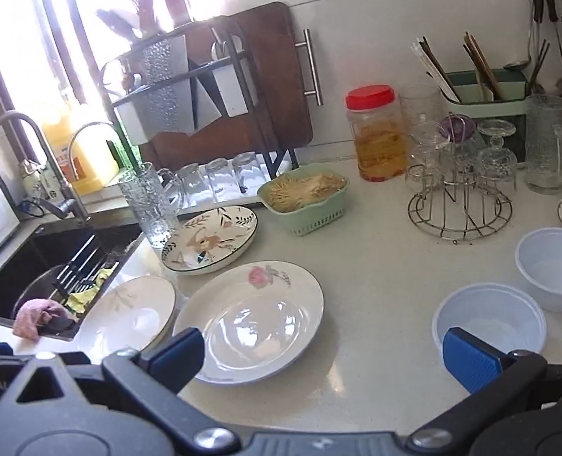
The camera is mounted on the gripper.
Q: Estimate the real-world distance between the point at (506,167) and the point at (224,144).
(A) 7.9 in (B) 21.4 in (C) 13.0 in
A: B
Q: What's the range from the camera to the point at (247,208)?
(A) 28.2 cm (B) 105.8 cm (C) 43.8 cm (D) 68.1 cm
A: D
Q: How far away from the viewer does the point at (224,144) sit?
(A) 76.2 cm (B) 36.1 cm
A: A
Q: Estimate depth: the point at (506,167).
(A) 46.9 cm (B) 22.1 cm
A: A
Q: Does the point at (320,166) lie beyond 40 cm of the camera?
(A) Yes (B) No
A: A
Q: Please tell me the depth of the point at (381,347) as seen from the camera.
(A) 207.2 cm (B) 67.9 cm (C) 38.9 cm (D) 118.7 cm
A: C
